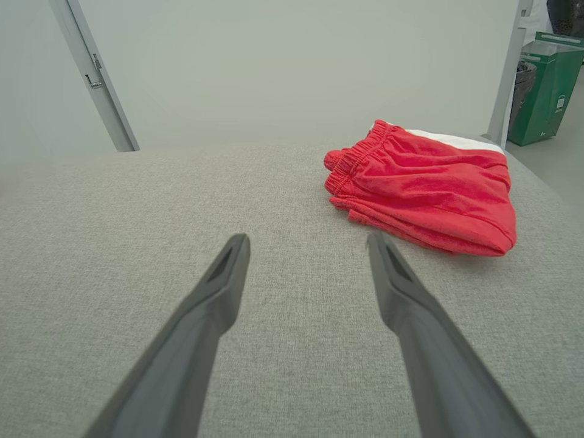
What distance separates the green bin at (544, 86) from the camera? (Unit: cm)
about 104 centimetres
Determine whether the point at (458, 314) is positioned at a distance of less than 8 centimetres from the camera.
no
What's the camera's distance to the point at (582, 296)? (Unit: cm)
about 19 centimetres
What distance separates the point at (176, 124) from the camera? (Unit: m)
about 0.79 metres
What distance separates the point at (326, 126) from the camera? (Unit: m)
about 0.73 metres
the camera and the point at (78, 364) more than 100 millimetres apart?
yes
